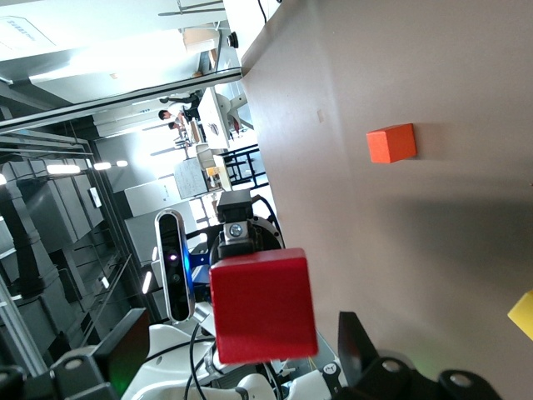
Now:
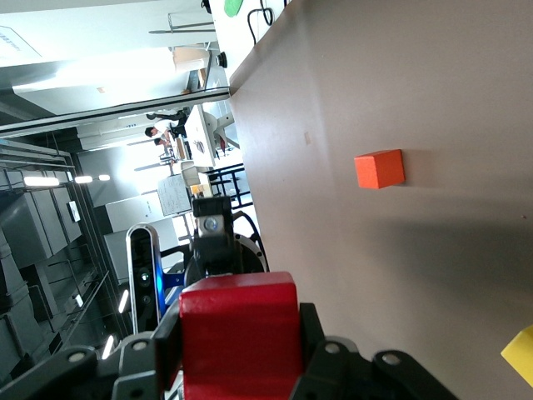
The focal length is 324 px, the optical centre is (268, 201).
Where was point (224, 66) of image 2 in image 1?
[235, 46]
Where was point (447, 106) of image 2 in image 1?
[457, 78]
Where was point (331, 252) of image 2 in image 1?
[346, 227]
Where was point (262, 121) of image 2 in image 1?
[275, 100]
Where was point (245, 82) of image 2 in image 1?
[257, 62]
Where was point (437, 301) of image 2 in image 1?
[449, 270]
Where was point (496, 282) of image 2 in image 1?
[505, 249]
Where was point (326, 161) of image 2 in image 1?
[339, 138]
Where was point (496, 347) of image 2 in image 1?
[502, 309]
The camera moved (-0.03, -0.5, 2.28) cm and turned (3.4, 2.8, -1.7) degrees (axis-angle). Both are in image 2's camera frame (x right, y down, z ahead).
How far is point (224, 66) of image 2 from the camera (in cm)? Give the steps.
Same point in image 1: (235, 46)
Lens distortion: small
Without the rotation = (235, 46) rotated by (-3.4, -2.8, 1.7) degrees = (224, 67)
Disparity in y = 67 - 66 = 1 px, too small to triangulate
Depth by eye ~ 132.9 cm
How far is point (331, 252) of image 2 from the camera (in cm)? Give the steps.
Same point in image 1: (346, 227)
Lens distortion: small
Without the rotation = (346, 227) rotated by (-3.4, -2.8, 1.7) degrees = (329, 248)
Disparity in y = 248 - 252 = -4 px, too small to triangulate
Depth by eye ~ 79.5 cm
